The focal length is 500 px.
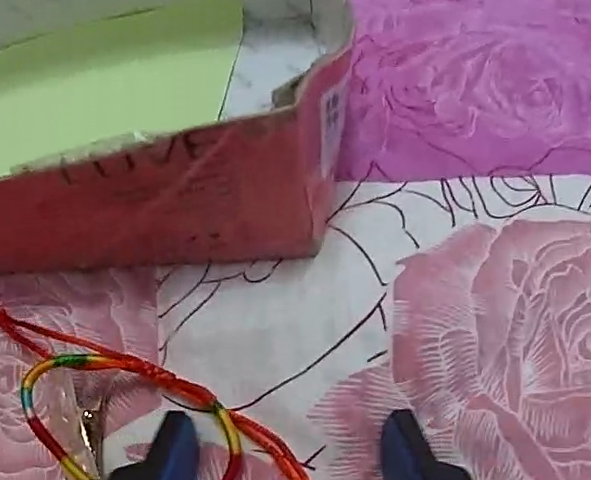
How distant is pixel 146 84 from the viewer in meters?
0.227

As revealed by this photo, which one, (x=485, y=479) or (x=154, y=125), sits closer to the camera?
(x=485, y=479)

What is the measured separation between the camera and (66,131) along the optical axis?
21.3cm

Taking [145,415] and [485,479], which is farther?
[145,415]

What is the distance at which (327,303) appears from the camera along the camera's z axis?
13.6 cm

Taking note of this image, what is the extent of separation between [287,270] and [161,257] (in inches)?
1.54

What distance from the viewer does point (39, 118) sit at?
0.226m

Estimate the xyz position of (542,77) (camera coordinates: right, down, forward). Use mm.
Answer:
(106, -73, 191)

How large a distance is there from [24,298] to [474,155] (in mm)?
164

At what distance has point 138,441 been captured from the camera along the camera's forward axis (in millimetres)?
117

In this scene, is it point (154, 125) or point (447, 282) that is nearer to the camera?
point (447, 282)

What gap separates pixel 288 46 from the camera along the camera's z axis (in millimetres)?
235

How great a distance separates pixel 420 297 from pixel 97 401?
9.3 cm

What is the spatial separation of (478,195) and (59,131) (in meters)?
0.184

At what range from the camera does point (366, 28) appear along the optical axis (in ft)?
0.778

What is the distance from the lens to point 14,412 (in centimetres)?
12.3

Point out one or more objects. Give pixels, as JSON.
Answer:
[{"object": "rainbow cord bracelet", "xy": [128, 407]}]

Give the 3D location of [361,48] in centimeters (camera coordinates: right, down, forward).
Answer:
(3.1, -9.1, 22.4)
